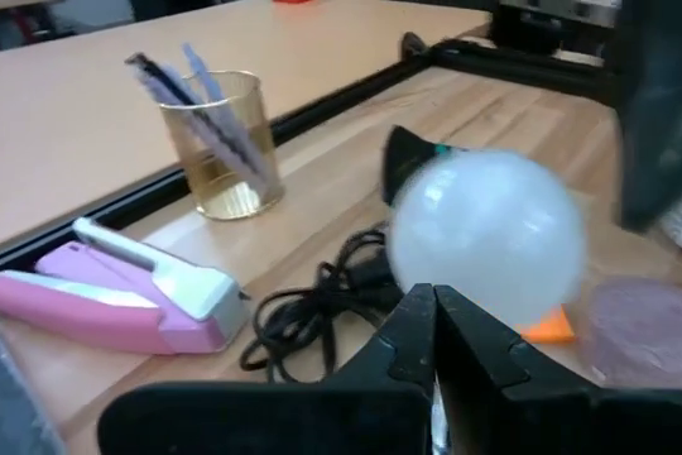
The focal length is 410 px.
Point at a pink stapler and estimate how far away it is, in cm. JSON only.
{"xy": [114, 295], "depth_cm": 23.5}
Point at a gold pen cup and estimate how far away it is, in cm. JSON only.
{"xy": [231, 196], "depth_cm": 33.8}
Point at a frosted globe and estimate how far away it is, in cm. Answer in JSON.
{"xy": [486, 238], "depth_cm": 11.2}
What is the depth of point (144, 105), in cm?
55.7
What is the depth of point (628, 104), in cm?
12.7
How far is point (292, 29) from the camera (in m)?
0.862
